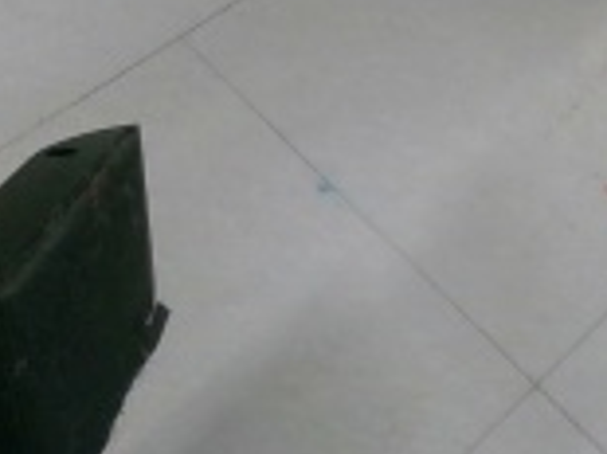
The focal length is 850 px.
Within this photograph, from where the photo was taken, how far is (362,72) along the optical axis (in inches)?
6.54

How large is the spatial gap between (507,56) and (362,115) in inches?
1.30

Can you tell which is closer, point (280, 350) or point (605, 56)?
point (280, 350)

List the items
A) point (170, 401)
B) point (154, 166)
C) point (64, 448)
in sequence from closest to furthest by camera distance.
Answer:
point (64, 448) < point (170, 401) < point (154, 166)

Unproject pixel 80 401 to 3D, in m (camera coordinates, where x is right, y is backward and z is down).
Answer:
(-0.024, -0.091, 0.019)

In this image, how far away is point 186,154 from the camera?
15.6 cm

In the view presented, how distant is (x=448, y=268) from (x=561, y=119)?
1.59 inches

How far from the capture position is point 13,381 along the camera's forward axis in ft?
0.258

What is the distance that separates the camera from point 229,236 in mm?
148

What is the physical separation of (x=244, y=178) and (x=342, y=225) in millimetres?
20

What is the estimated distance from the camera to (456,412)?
0.135 metres

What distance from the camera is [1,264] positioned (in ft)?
0.263

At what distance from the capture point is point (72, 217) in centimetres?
8.9

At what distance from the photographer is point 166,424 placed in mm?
133

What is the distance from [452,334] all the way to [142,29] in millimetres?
84

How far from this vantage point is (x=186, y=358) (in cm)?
13.8

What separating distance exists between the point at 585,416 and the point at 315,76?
8.0cm

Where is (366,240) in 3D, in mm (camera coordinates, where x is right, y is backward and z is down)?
(11, -149, 3)

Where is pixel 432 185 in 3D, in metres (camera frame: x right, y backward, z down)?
(0.024, -0.155, -0.007)

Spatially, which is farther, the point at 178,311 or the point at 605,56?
the point at 605,56

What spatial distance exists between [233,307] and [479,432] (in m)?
0.045

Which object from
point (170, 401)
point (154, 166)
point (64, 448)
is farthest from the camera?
point (154, 166)
